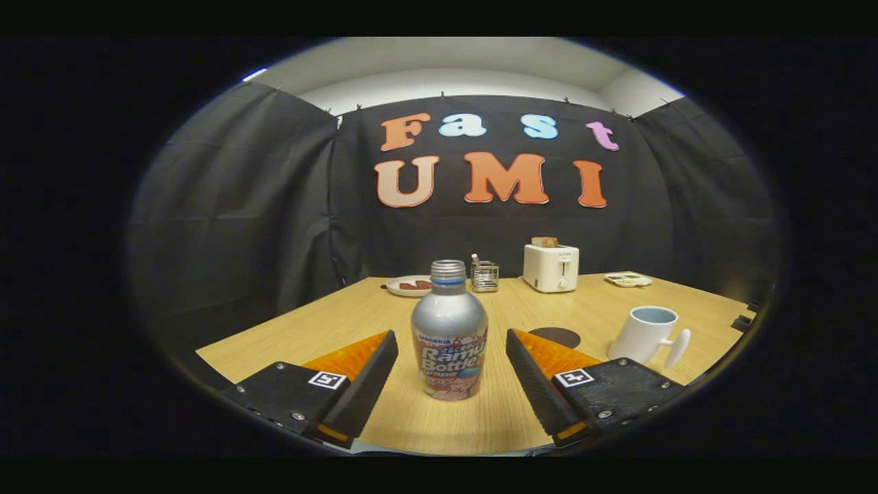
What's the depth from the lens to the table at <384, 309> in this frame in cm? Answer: About 58.2 centimeters
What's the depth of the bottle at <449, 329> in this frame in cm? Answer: About 17.8 centimeters
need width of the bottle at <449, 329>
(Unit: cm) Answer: About 6.8 centimeters
